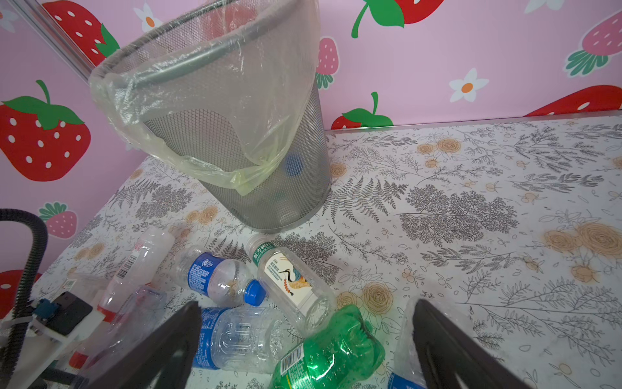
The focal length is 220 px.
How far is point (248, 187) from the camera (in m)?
0.282
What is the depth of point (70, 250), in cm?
52.2
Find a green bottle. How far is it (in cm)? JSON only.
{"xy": [338, 358], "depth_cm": 21.3}
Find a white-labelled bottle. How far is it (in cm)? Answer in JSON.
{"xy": [301, 293], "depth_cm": 25.3}
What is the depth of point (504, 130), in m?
0.405
